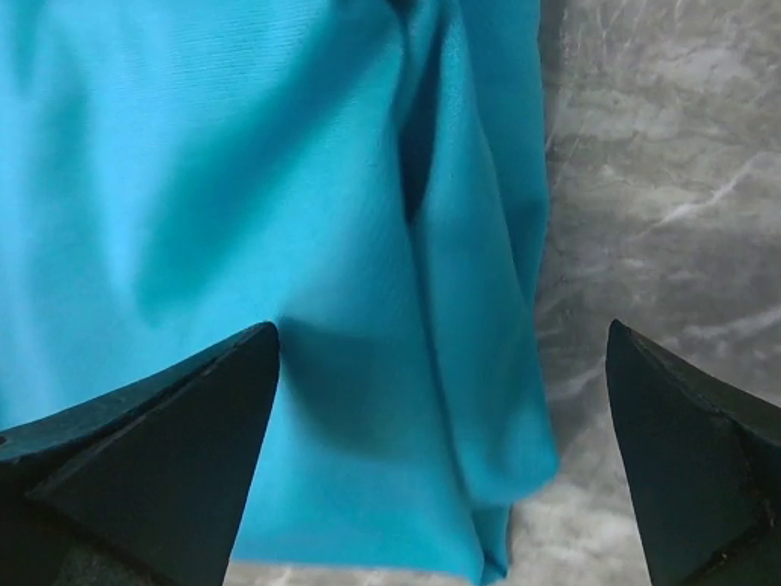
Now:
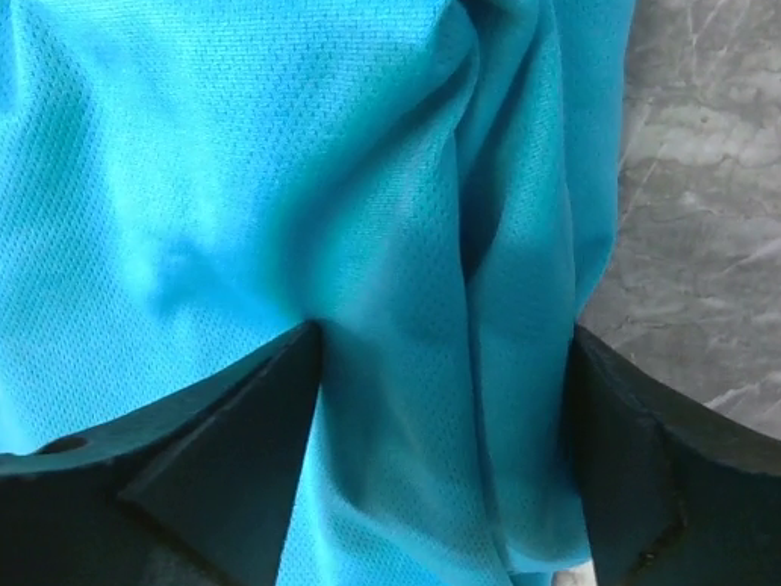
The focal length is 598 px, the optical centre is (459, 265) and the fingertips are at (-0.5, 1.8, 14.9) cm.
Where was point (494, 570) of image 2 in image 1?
[455, 508]
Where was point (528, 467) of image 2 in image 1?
[484, 407]
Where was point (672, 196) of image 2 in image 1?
[593, 168]
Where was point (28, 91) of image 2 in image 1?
[44, 86]
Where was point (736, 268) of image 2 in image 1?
[650, 231]
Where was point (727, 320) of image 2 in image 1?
[646, 278]
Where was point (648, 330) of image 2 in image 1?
[580, 289]
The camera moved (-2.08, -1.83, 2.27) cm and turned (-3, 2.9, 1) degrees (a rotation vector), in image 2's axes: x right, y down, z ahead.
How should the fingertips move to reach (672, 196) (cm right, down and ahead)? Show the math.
Same point in image 1: (593, 168)
Lens distortion: small
Corrected for the turn = (593, 168) rotated by (3, -2.9, -1) degrees = (561, 135)
Parallax in x = 561 - 672 = -111 px
Pixels from centre = 561 - 459 = 102 px
Depth = (focal length × move right - pixels from centre × move ahead) / parallax = (598 × (-2.08) - 102 × 2.27) / (-111) = (-1243.84 - 231.54) / (-111) = -1475.38 / (-111) = 13.3 cm
Right of the camera = (x - centre x) × depth / focal length = (672 - 459) × 13.3 / 598 = 4.7 cm
Down from the camera = (y - centre y) × depth / focal length = (196 - 265) × 13.3 / 598 = -1.5 cm
Offset = (right, down, depth) - fingertips = (4.7, -1.5, 13.3) - (-0.5, 1.8, 14.9) = (5.2, -3.3, -1.6) cm
Between the fingers? no
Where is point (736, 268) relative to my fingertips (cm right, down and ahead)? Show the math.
Same point in image 1: (650, 231)
Lens distortion: small
Corrected for the turn = (650, 231) rotated by (3, -2.9, -1) degrees = (617, 197)
Parallax in x = 617 - 736 = -119 px
Pixels from centre = 617 - 459 = 158 px
Depth = (focal length × move right - pixels from centre × move ahead) / parallax = (598 × (-2.08) - 158 × 2.27) / (-119) = (-1243.84 - 358.66) / (-119) = -1602.5 / (-119) = 13.5 cm
Right of the camera = (x - centre x) × depth / focal length = (736 - 459) × 13.5 / 598 = 6.3 cm
Down from the camera = (y - centre y) × depth / focal length = (268 - 265) × 13.5 / 598 = 0.1 cm
Offset = (right, down, depth) - fingertips = (6.3, 0.1, 13.5) - (-0.5, 1.8, 14.9) = (6.8, -1.7, -1.4) cm
Between the fingers? no
